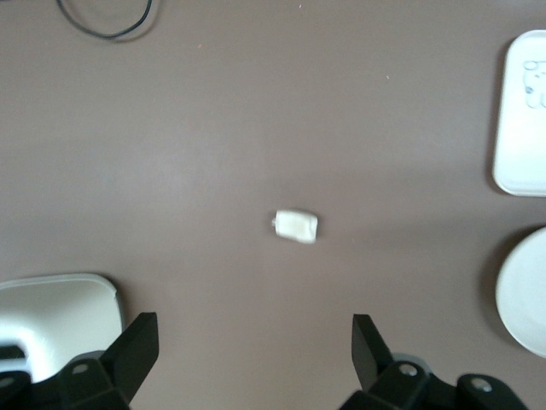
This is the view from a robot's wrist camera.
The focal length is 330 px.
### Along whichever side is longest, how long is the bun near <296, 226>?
Around 2.6 inches

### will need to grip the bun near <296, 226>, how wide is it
Around 1.7 inches

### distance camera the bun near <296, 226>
Around 18.8 inches

